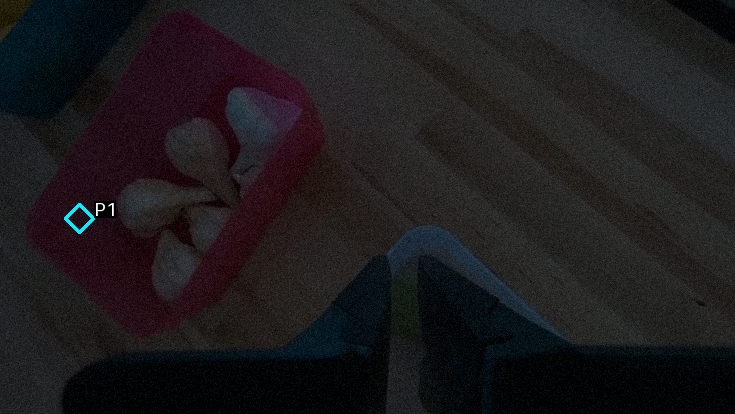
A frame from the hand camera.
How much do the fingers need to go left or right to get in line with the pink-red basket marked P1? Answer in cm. left 22.5 cm
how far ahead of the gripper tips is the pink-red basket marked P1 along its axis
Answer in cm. approx. 15.0 cm
